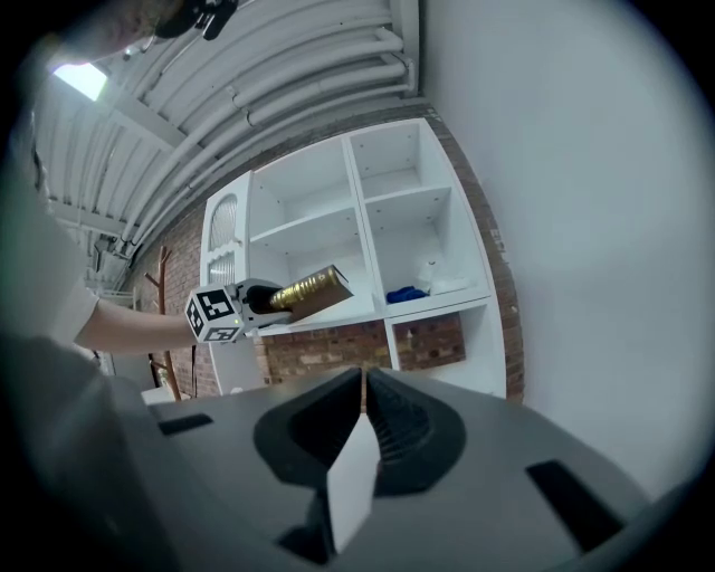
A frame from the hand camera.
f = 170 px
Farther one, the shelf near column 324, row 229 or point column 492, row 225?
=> point column 492, row 225
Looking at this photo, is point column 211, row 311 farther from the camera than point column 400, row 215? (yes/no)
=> no
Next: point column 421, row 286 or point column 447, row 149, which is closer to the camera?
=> point column 421, row 286
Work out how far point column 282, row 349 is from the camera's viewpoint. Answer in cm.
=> roughly 78.7 cm
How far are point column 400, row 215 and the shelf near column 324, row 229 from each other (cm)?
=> roughly 26.2 cm
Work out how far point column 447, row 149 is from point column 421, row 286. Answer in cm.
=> roughly 85.9 cm
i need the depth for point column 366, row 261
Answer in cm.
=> roughly 43.4 cm
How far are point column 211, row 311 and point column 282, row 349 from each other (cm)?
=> roughly 66.2 cm
